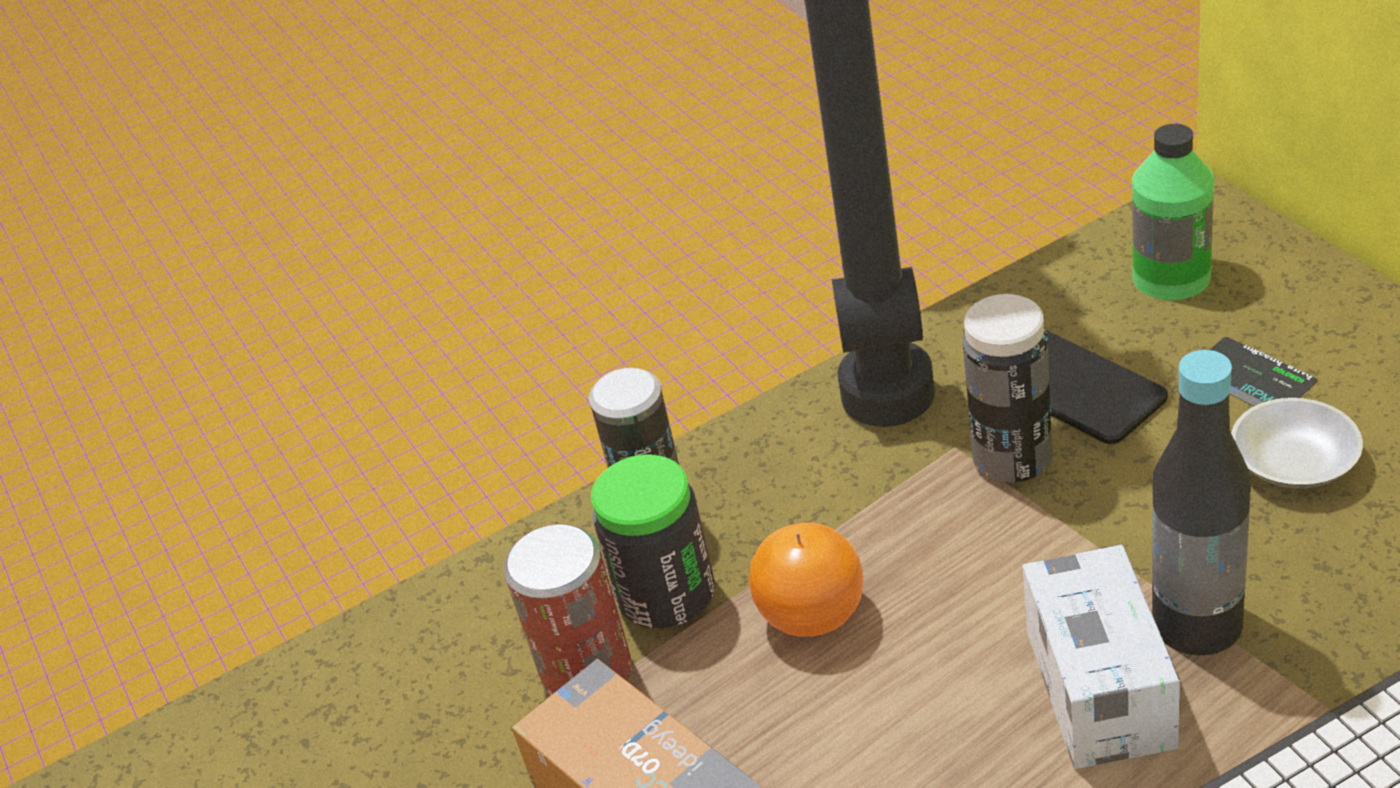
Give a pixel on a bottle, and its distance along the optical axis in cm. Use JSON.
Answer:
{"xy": [1201, 516], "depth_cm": 109.9}

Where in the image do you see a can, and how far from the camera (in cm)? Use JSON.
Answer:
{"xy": [565, 604], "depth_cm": 116.6}

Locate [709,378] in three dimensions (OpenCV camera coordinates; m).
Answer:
(0.016, -0.025, 2.895)

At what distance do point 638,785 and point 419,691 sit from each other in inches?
9.90

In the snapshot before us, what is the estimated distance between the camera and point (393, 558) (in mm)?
2700

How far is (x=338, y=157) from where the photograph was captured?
141.86 inches

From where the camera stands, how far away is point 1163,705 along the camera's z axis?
3.615ft

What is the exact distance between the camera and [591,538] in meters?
1.191

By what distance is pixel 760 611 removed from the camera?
48.60 inches

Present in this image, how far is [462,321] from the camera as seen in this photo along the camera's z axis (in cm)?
312.0

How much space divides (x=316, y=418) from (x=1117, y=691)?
2.104 m

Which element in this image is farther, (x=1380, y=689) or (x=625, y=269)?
(x=625, y=269)

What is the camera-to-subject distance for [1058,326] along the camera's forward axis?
1.461 meters

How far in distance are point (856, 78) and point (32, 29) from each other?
355.6 cm

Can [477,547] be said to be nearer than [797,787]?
No

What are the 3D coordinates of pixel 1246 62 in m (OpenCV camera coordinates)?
(0.458, -0.278, 1.485)

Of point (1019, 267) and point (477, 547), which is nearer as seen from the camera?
point (477, 547)

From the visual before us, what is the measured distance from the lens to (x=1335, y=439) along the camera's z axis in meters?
1.302

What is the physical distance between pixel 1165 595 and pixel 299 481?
1.954 m
